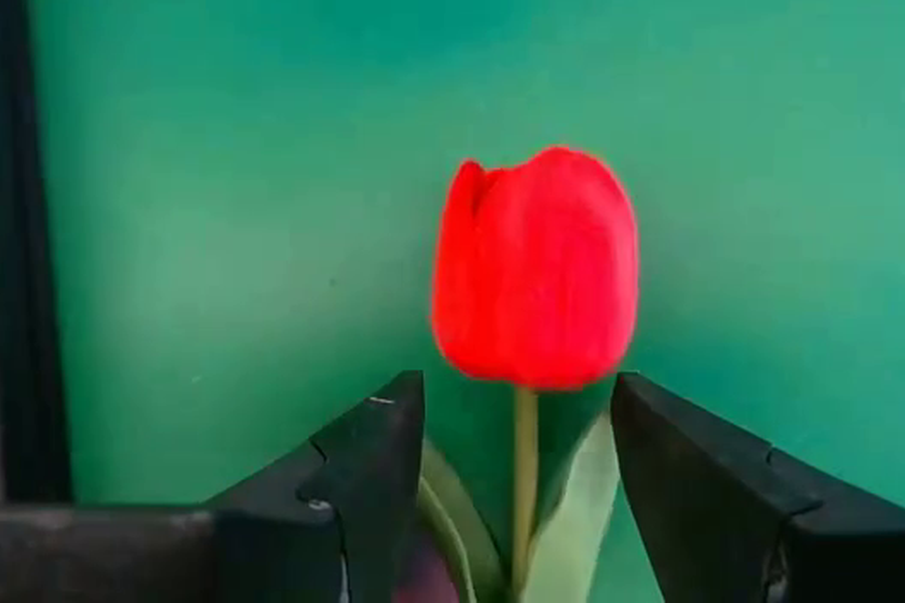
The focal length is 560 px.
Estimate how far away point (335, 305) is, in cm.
12.5
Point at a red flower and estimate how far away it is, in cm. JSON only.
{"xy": [535, 262], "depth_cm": 9.6}
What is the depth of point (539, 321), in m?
0.10
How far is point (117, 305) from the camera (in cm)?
12.7
